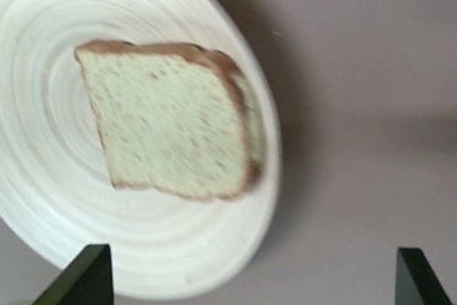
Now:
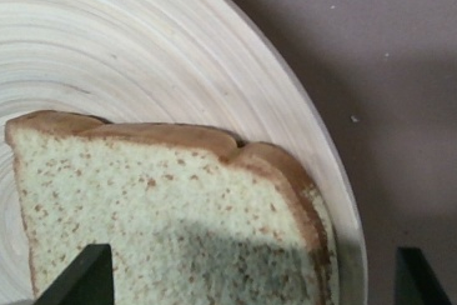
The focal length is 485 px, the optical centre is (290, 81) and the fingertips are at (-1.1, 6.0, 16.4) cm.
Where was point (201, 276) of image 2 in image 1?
[186, 127]
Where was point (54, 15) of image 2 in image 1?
out of view
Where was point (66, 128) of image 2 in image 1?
[108, 49]
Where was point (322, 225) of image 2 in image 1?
[242, 93]
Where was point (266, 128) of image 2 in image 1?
[214, 41]
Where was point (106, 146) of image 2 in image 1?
[129, 58]
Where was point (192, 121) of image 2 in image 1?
[177, 40]
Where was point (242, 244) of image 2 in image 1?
[204, 107]
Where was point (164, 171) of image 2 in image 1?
[160, 70]
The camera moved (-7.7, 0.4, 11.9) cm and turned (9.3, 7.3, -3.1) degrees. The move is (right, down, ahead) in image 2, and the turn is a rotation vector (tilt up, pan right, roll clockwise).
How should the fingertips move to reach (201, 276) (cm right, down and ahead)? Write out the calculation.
In image 1: (186, 127)
Lens distortion: small
Corrected for the turn = (186, 127) rotated by (-9.3, -7.3, 3.1) degrees = (110, 204)
Disparity in x = 110 - 201 = -91 px
Pixels from centre = 110 - 290 = -180 px
Depth = (focal length * move right - pixels from centre * move ahead) / disparity = (485 * (-7.7) - (-180) * 11.9) / (-91) = (-3734.5 - (-2142)) / (-91) = -1592.5 / (-91) = 17.5 cm
Right of the camera = (x - centre x) * depth / focal length = (201 - 290) * 17.5 / 485 = -3.2 cm
Down from the camera = (y - centre y) * depth / focal length = (276 - 81) * 17.5 / 485 = 7.0 cm
From the fingertips = (right, down, depth) - fingertips = (-3.2, 7.0, 17.5) - (-1.1, 6.0, 16.4) = (-2.1, 1.0, 1.1) cm
Between the fingers? maybe
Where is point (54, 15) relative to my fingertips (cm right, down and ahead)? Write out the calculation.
In image 1: out of view, so can't triangulate
Depth ~ 19.7 cm
Right of the camera = (x - centre x) * depth / focal length = (54 - 290) * 19.7 / 485 = -9.6 cm
Down from the camera = (y - centre y) * depth / focal length = (15 - 81) * 19.7 / 485 = -2.7 cm
From the fingertips = (right, down, depth) - fingertips = (-9.6, -2.7, 19.7) - (-1.1, 6.0, 16.4) = (-8.5, -8.7, 3.3) cm
Between the fingers? no
